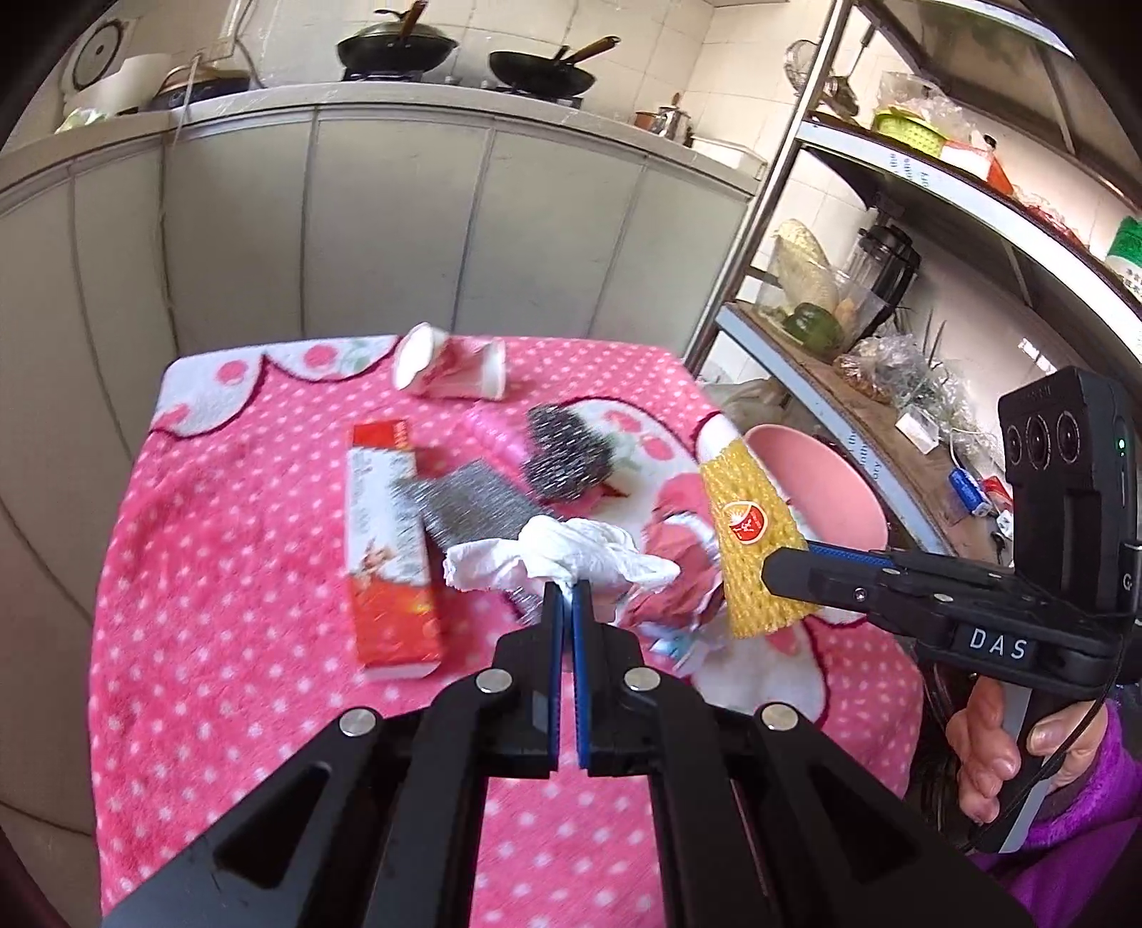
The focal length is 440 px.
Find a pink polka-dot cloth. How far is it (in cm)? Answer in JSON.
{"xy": [223, 639], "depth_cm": 16.0}
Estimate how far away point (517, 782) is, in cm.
16.1
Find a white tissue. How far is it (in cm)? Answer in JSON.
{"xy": [577, 549], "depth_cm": 12.5}
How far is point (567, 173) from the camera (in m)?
0.857
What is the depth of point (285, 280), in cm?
79.6
